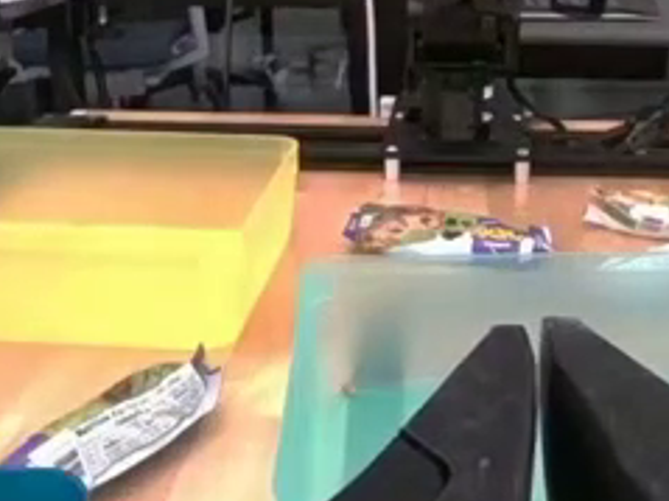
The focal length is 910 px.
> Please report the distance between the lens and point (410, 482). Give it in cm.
~6.7 cm.
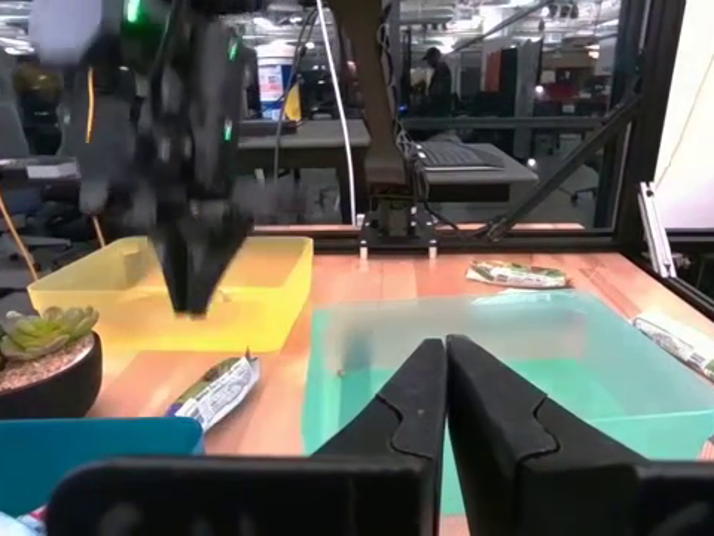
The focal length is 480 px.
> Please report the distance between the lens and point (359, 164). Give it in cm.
~101.2 cm.
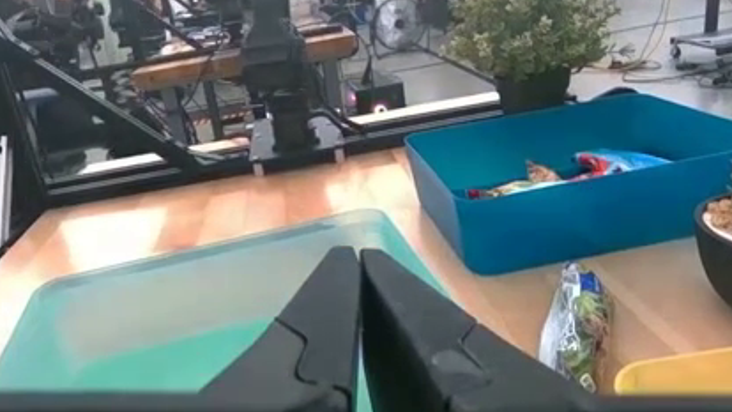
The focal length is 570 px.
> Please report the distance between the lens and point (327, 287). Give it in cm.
~8.6 cm.
